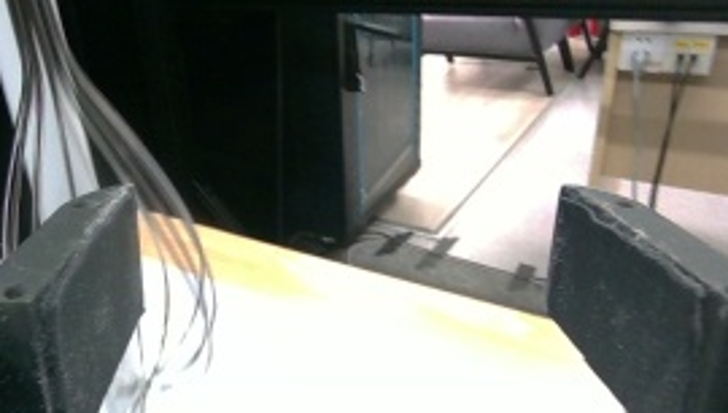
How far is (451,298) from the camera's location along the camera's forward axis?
49.7 centimetres

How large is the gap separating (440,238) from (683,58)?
0.901m

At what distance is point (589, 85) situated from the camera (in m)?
3.470

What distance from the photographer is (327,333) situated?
0.439m

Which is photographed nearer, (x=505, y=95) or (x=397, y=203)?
(x=397, y=203)

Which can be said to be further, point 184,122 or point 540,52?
point 540,52

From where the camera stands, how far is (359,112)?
1738 mm

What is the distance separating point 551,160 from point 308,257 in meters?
2.147

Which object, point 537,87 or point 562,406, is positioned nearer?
point 562,406

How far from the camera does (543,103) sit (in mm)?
3221

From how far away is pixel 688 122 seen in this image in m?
1.385

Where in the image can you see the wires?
(63, 139)

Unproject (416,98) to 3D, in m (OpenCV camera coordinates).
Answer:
(0.189, -0.402, 2.207)

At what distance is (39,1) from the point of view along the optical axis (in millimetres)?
149

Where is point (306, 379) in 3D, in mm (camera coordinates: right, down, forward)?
(-40, 116, 394)

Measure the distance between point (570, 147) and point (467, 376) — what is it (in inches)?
95.53

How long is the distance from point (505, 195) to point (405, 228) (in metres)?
0.432

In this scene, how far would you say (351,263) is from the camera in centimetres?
189.3
